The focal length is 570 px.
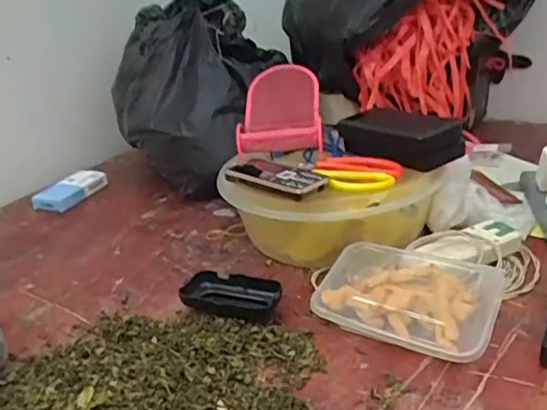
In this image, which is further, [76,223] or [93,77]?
[93,77]

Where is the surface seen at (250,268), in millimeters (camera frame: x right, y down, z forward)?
(-28, 77, 686)

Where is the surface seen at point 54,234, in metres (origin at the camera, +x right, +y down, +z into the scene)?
(-0.315, 0.043, 0.814)

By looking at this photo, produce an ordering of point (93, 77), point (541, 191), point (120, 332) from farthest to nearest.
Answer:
point (93, 77) > point (541, 191) > point (120, 332)

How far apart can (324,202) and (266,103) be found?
0.940 ft

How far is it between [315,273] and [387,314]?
0.428 feet

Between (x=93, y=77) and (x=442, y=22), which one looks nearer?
(x=442, y=22)

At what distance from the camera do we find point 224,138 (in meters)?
0.854

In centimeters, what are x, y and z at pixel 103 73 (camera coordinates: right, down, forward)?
(-52.9, -40.7, 175.6)

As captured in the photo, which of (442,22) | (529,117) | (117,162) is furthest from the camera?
(529,117)

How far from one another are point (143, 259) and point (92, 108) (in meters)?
1.187

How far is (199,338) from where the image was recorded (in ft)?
1.800

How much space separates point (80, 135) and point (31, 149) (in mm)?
173

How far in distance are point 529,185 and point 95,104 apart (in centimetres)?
139.0

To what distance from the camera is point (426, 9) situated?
90.9 centimetres

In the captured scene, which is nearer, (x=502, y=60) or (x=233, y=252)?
(x=233, y=252)

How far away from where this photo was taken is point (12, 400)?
437mm

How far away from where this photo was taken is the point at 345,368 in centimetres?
52.1

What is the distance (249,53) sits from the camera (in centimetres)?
89.2

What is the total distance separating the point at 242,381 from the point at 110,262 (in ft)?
0.975

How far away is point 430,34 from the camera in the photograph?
0.928 m

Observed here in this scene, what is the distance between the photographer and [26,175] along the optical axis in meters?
1.852

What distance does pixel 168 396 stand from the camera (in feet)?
1.461
